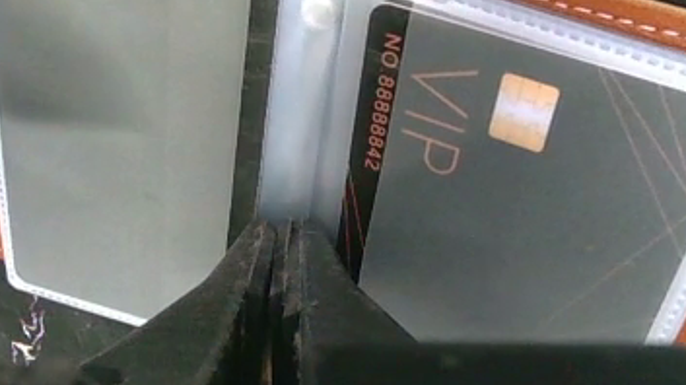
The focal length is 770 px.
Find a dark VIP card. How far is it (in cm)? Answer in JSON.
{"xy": [552, 199], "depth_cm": 11.7}
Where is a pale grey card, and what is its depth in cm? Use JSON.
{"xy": [115, 92], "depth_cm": 14.3}
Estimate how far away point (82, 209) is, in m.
0.160
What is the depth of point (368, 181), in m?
0.129
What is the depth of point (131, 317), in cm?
17.0
